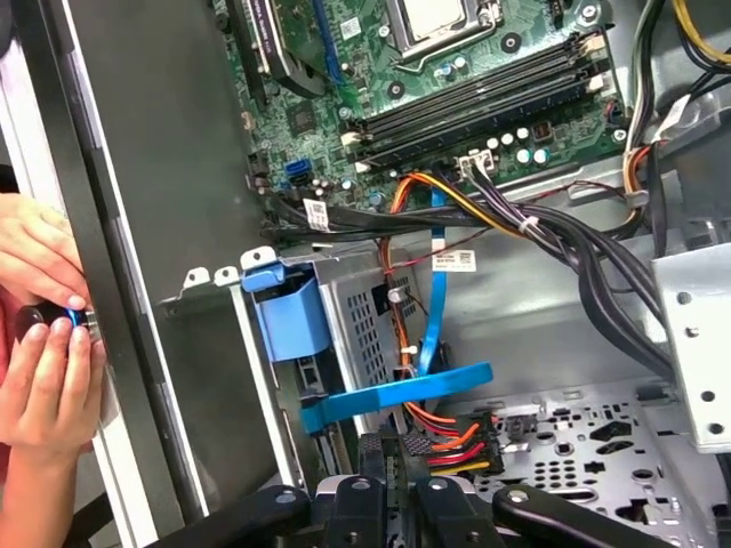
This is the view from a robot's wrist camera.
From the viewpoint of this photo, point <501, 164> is 28 centimetres away.
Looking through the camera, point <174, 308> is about 22 centimetres away.
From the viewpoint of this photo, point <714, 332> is 13 centimetres away.
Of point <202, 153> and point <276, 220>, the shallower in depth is point <202, 153>.
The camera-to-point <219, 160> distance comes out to 31 centimetres.
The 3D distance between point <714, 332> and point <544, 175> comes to 16 centimetres.
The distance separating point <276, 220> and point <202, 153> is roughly 7 centimetres.
